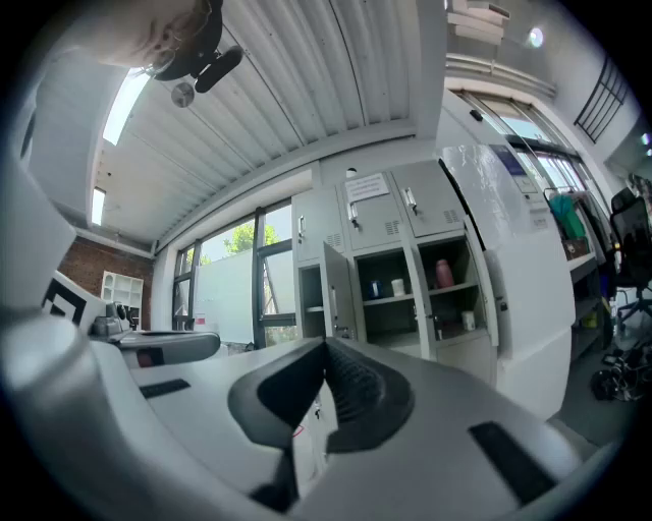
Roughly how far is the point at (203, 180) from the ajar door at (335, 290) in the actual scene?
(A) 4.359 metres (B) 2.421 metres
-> B
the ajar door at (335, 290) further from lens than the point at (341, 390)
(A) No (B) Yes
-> B
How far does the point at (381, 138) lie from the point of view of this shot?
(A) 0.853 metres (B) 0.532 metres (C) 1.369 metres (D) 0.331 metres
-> C
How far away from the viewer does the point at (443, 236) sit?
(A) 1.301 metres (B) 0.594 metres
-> B
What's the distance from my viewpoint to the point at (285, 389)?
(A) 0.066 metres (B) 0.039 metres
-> A
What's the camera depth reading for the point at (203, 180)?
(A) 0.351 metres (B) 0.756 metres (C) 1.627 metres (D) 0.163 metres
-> C
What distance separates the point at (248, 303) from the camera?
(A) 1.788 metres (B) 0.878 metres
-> A
